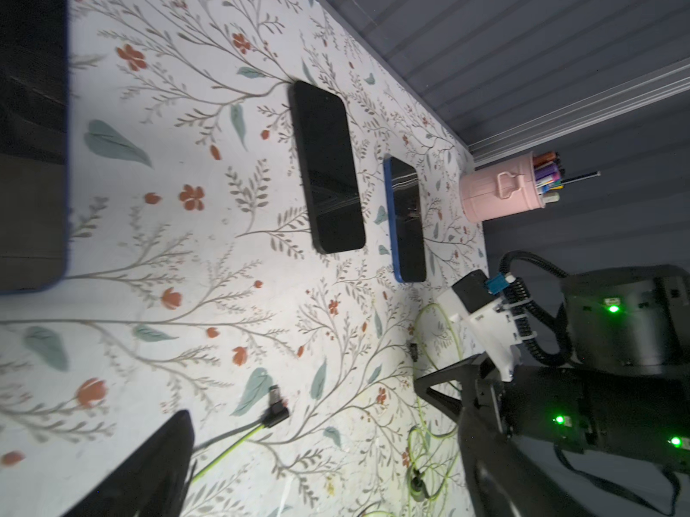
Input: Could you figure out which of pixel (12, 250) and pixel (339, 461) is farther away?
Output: Pixel (339, 461).
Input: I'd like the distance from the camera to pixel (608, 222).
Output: 56.2 centimetres.
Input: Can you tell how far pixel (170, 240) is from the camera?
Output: 16.5 centimetres.
